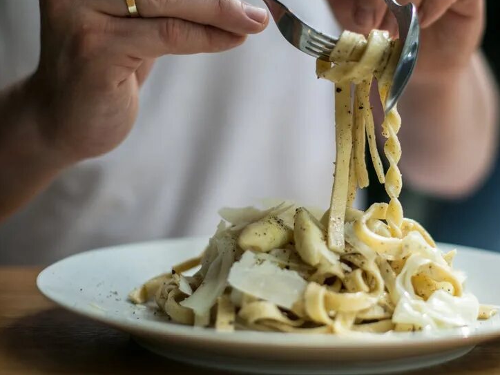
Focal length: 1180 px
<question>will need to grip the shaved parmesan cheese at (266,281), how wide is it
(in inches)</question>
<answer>roughly 0.8 inches</answer>
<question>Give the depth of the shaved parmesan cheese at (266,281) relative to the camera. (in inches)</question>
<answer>Approximately 24.8 inches.</answer>
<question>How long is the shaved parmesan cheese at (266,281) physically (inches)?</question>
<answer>I make the shaved parmesan cheese at (266,281) about 1.6 inches.</answer>
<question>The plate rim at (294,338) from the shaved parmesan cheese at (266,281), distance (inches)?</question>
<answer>I'd say 2.9 inches.</answer>
